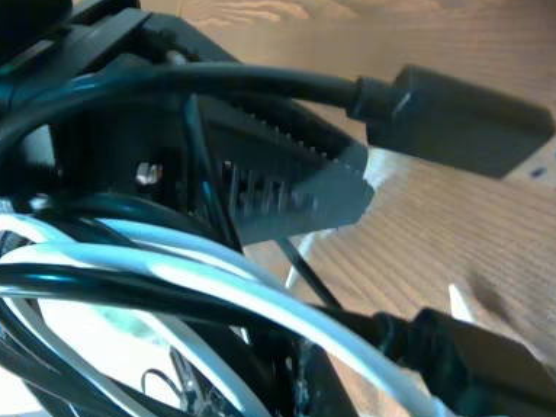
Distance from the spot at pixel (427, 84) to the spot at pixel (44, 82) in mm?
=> 95
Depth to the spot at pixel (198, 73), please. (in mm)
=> 116
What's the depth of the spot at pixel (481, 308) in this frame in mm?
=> 230
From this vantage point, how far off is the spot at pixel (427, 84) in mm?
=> 121
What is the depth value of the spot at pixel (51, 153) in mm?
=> 107
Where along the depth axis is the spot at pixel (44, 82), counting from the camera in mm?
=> 114
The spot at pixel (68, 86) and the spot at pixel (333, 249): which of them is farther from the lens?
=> spot at pixel (333, 249)
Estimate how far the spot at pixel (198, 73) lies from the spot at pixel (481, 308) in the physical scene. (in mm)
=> 183
